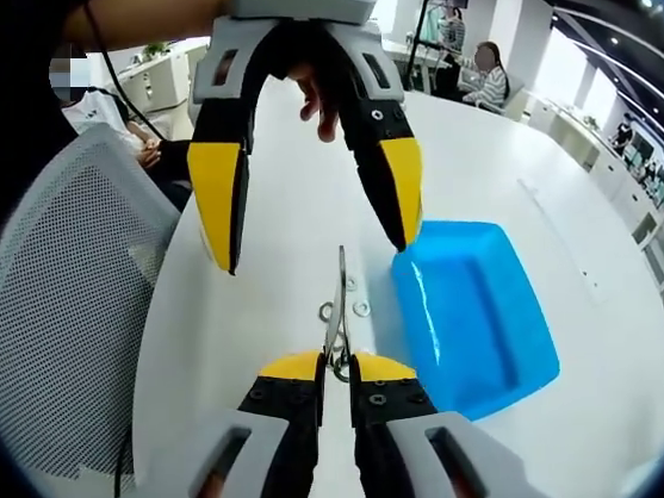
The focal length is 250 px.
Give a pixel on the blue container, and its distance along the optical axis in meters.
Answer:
(470, 307), 0.218 meters

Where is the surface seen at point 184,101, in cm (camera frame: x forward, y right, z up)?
(251.3, -199.3, 193.2)

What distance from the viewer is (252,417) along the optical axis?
0.06 m

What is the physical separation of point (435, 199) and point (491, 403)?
26.6 cm

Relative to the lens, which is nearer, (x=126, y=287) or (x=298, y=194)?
(x=126, y=287)

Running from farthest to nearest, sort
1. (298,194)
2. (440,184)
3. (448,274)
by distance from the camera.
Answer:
(440,184), (298,194), (448,274)

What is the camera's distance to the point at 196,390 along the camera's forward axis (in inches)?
6.20

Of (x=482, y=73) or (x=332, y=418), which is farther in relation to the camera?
(x=482, y=73)

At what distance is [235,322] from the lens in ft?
0.65

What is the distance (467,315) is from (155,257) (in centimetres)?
34.1

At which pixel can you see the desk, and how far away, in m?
(297, 261), 0.243 m

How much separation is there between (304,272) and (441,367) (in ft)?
0.50

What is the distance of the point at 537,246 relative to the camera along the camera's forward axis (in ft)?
0.93

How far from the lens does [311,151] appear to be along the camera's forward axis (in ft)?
1.21

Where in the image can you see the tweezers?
(339, 299)

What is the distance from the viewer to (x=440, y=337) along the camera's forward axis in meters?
0.20

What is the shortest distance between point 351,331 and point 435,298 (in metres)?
0.09

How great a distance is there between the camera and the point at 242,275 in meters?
0.23

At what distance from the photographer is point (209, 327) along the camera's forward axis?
7.60 inches

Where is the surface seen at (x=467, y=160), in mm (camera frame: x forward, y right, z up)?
(407, 257, 167)
